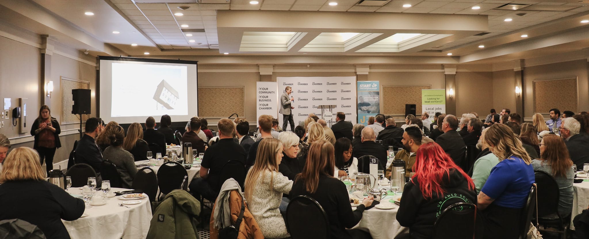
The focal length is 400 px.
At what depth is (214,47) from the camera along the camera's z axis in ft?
40.5

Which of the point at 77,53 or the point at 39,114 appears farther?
the point at 77,53

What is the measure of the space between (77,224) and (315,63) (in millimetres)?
11948

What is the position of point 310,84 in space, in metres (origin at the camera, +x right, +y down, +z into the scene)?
(0.53, -1.19, 13.51)

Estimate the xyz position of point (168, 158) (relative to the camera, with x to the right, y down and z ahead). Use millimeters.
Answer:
(-1854, 578, 5828)

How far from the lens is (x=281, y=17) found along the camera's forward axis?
7.97m

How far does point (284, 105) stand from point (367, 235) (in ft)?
27.8

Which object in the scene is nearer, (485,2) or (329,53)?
(485,2)

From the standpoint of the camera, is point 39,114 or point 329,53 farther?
point 329,53

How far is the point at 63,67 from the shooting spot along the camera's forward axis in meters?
9.29

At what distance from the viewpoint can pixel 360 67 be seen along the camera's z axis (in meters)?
14.4

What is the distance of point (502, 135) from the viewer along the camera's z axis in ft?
9.66

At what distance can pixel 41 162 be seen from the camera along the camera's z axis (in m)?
7.73

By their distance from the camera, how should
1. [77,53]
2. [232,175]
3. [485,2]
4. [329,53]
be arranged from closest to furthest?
[232,175] < [485,2] < [77,53] < [329,53]

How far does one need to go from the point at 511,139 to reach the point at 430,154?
0.92 meters

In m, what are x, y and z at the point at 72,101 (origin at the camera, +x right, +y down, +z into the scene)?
(-5.60, -0.45, 10.01)

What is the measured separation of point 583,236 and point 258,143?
2968 millimetres

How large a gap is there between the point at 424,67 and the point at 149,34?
986 centimetres

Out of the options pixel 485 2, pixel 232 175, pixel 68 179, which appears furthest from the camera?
pixel 485 2

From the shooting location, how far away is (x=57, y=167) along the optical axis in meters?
8.99

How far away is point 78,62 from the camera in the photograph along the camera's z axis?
1032 centimetres

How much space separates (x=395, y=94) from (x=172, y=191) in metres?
13.1

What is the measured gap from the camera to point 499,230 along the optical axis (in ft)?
9.17
